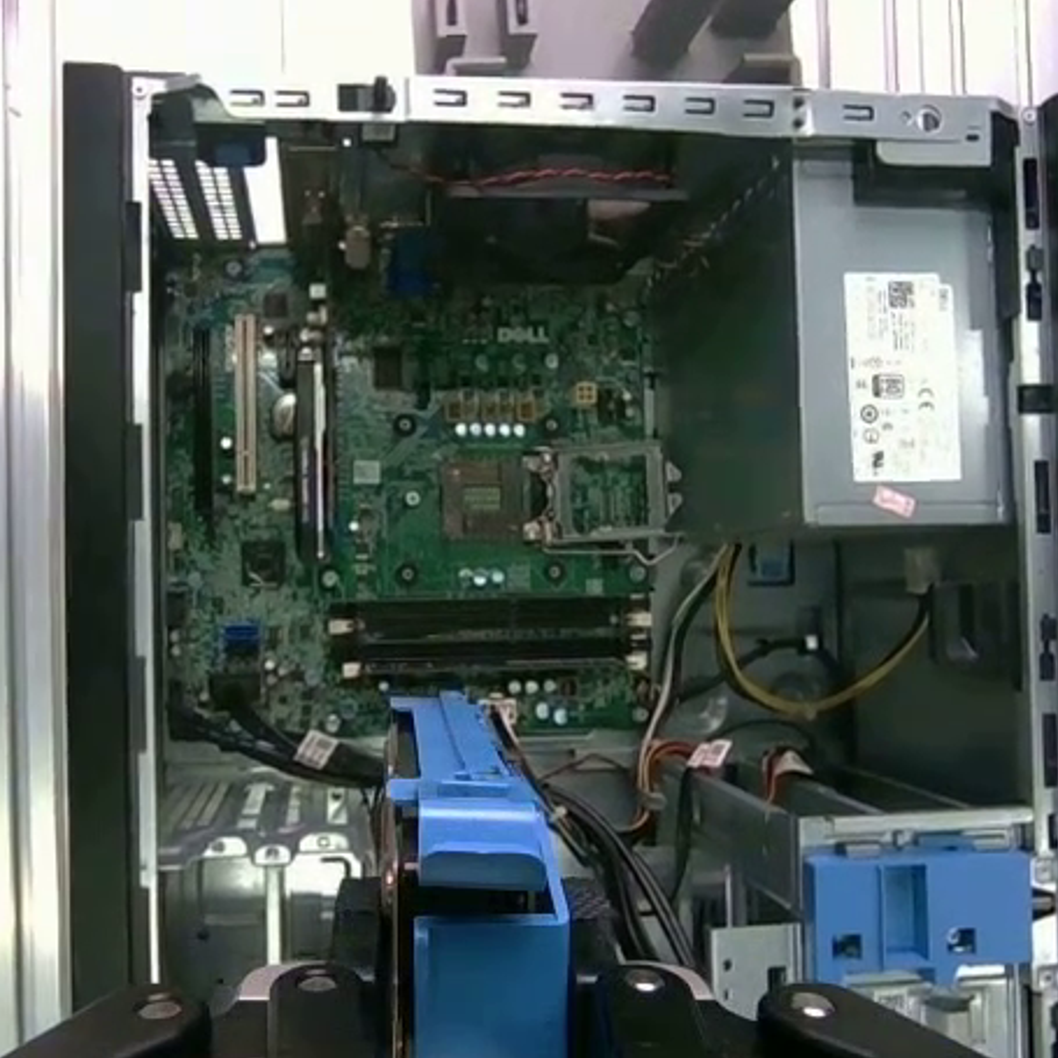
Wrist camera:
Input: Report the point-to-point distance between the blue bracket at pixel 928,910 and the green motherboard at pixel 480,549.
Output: 24.4cm.
